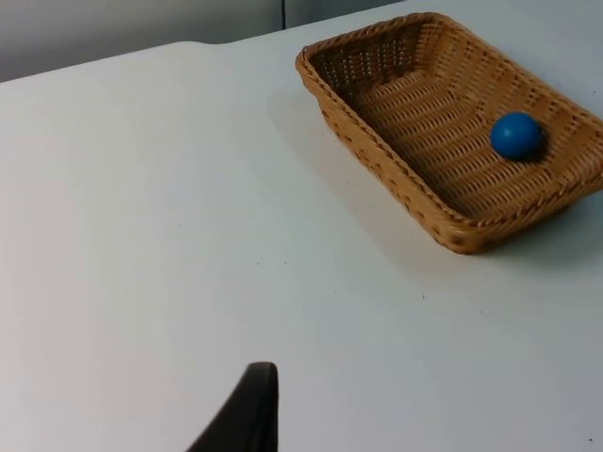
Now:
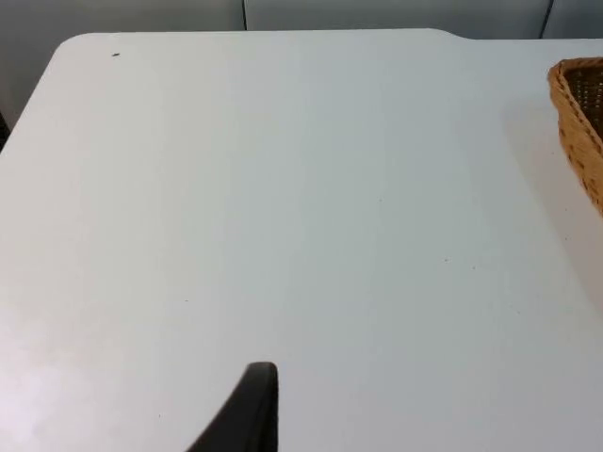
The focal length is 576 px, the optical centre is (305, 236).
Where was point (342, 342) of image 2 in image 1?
[178, 385]
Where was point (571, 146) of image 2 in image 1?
[336, 124]
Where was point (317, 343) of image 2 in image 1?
[152, 396]
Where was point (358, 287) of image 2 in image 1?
[179, 323]
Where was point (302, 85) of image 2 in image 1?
[60, 130]
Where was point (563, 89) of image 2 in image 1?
[312, 75]
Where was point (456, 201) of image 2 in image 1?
[251, 205]
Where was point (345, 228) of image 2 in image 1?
[149, 266]
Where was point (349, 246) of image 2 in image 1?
[158, 284]
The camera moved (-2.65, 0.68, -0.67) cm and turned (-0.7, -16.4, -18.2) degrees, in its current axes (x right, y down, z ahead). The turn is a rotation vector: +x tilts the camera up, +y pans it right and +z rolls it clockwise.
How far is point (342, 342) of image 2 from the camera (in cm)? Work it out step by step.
Same point in image 1: (178, 385)
Lens distortion: small
Corrected for the turn = (178, 385) rotated by (0.7, 16.4, 18.2) degrees = (305, 353)
Shift in x = 305 − 342 = -37 px
Pixels from centre = 305 − 305 = 0 px
Depth = (focal length × move right − pixels from centre × move ahead) / shift = (576 × (-2.65) − 0 × (-0.67)) / (-37) = (-1526.4 − 0) / (-37) = -1526.4 / (-37) = 41.3 cm
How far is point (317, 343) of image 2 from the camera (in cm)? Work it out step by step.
Same point in image 1: (152, 396)
Lens distortion: small
Corrected for the turn = (152, 396) rotated by (0.7, 16.4, 18.2) degrees = (279, 354)
Shift in x = 279 − 317 = -38 px
Pixels from centre = 279 − 305 = -26 px
Depth = (focal length × move right − pixels from centre × move ahead) / shift = (576 × (-2.65) − (-26) × (-0.67)) / (-38) = (-1526.4 − 17.42) / (-38) = -1543.82 / (-38) = 40.6 cm
